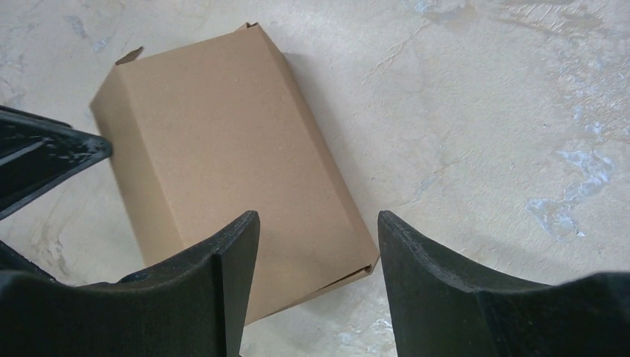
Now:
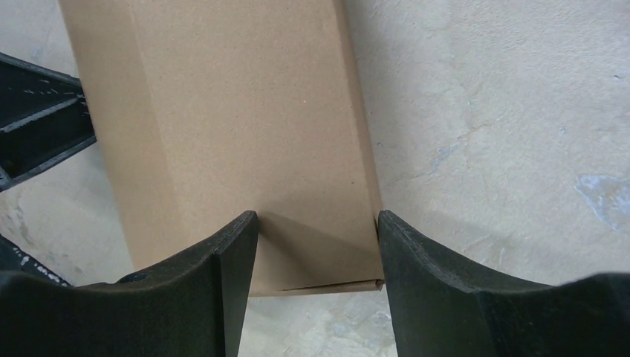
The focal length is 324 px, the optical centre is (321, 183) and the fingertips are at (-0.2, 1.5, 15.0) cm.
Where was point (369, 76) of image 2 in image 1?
[363, 126]
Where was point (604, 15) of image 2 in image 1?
[531, 82]
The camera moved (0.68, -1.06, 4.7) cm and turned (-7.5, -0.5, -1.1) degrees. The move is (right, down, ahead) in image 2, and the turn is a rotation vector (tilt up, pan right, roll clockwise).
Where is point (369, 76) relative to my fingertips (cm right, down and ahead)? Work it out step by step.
Same point in image 1: (363, 126)
Lens distortion: small
With the camera's turn undone = (363, 126) rotated by (7.5, 0.5, 1.1) degrees = (369, 82)
Parallax in y = 82 - 76 = 6 px, too small to triangulate
Depth by eye ≈ 18.8 cm
Right of the camera = (x - centre x) × depth / focal length = (369 - 321) × 18.8 / 324 = 2.8 cm
Down from the camera = (y - centre y) × depth / focal length = (76 - 183) × 18.8 / 324 = -6.2 cm
From the fingertips = (right, down, depth) - fingertips = (2.8, -6.2, 18.8) - (-0.2, 1.5, 15.0) = (3.0, -7.7, 3.8) cm
Would closing now pinch that exact spot? no
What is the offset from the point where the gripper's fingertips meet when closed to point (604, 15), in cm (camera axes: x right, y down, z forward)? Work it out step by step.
Same point in image 1: (531, 82)
Lens distortion: small
With the camera's turn undone = (531, 82) rotated by (7.5, 0.5, 1.1) degrees = (548, 37)
Parallax in x = 548 - 604 = -56 px
Pixels from centre = 548 - 321 = 227 px
Depth = (focal length × move right - pixels from centre × move ahead) / parallax = (324 × 0.68 - 227 × 4.7) / (-56) = (220.32 - 1066.9) / (-56) = -846.58 / (-56) = 15.1 cm
Right of the camera ≈ 13.4 cm
Down from the camera ≈ -7.9 cm
From the fingertips = (right, down, depth) - fingertips = (13.4, -7.9, 15.1) - (-0.2, 1.5, 15.0) = (13.6, -9.4, 0.1) cm
Would closing now pinch that exact spot? no
